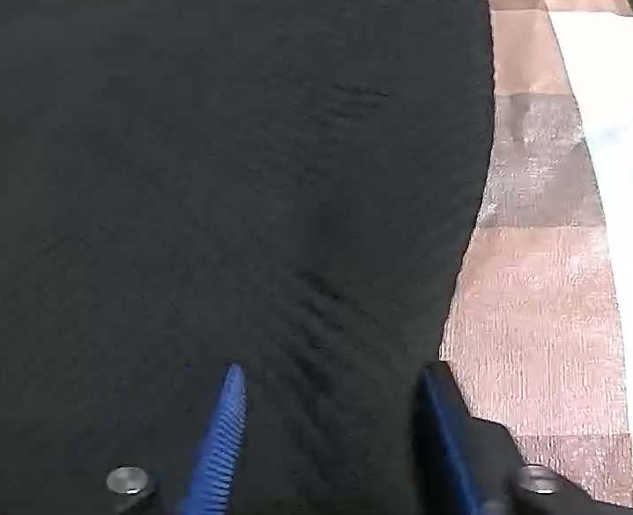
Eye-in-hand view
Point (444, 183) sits 0.160 metres from the camera.
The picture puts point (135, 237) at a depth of 0.178 metres.
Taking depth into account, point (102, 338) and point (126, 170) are 0.072 metres apart.
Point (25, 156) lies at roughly 0.222 metres from the camera.
